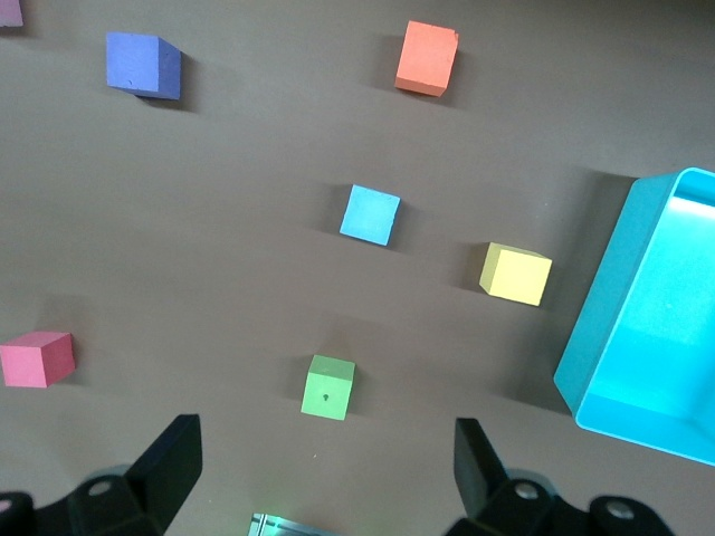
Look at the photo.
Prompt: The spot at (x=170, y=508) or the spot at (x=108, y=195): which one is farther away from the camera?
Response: The spot at (x=108, y=195)

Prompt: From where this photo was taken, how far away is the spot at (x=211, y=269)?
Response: About 0.611 metres

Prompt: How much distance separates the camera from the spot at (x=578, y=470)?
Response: About 0.648 metres

